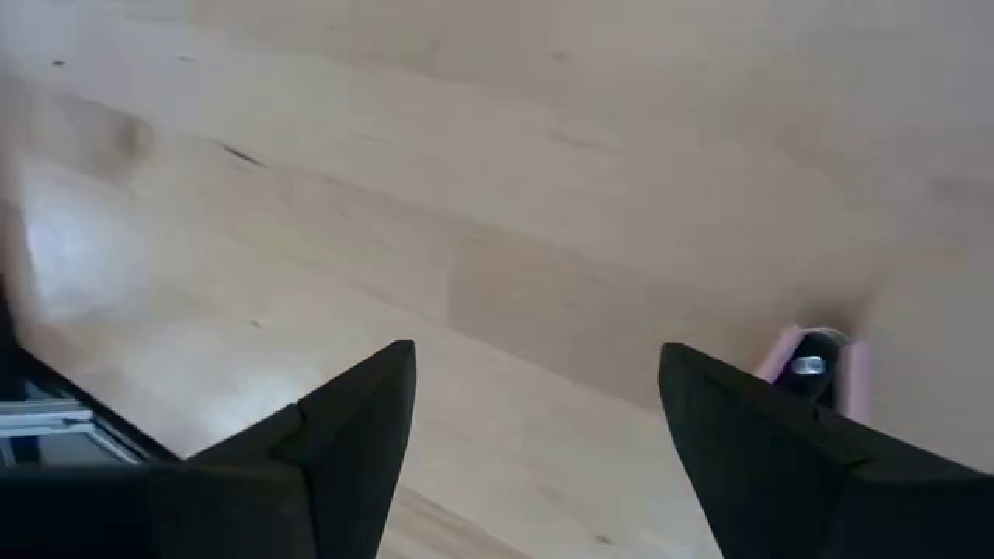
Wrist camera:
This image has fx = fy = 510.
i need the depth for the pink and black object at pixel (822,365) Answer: The camera sees the pink and black object at pixel (822,365) at a depth of 14.0 cm.
